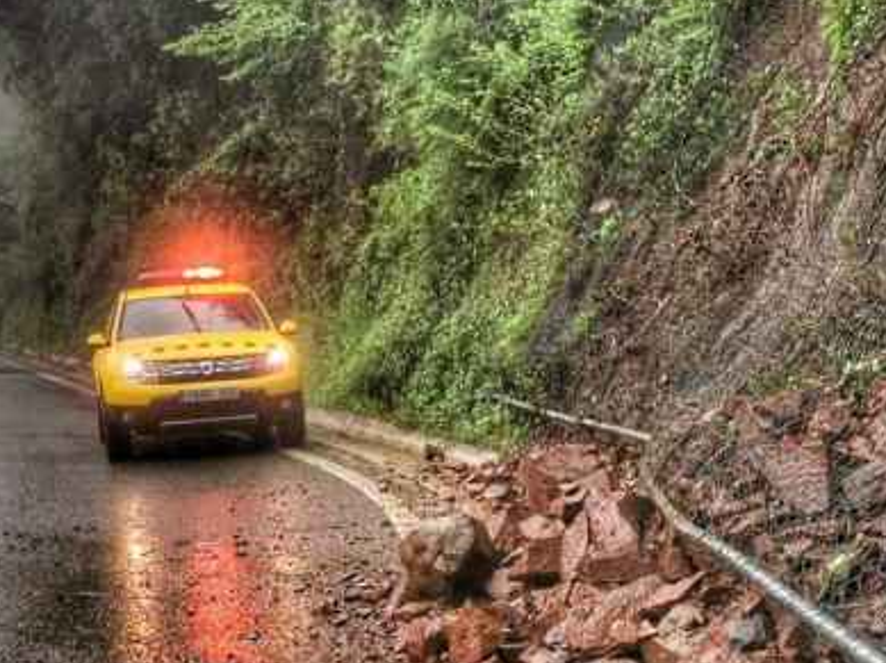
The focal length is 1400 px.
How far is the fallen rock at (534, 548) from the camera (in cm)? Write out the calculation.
Edge pixels: (537, 514), (537, 581)
True size ≈ 35.5 cm
Apparent size = 581 - 514 = 67 px
Distance from the camera = focal length × true size / apparent size = 1400 × 35.5 / 67 = 741.8 cm
